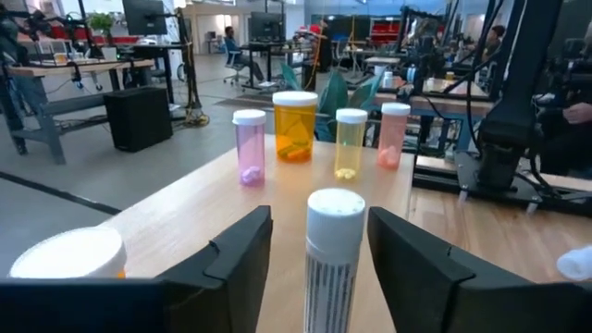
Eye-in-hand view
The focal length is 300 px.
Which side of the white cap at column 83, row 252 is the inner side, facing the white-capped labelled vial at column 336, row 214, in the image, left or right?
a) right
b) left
a
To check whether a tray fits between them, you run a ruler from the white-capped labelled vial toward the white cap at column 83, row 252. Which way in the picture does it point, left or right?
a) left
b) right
a
